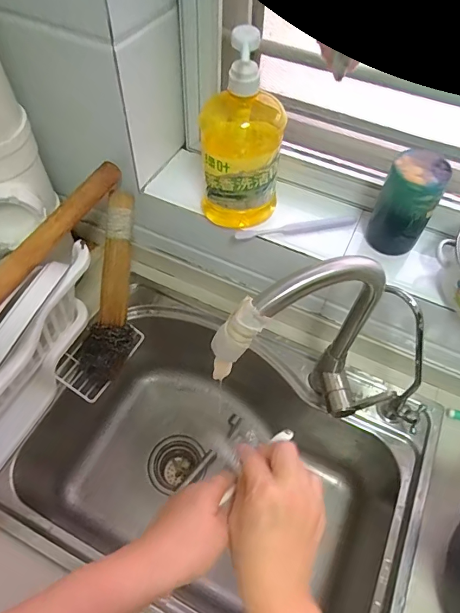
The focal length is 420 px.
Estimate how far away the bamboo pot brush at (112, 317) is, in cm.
67.7
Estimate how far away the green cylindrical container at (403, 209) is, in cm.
56.7
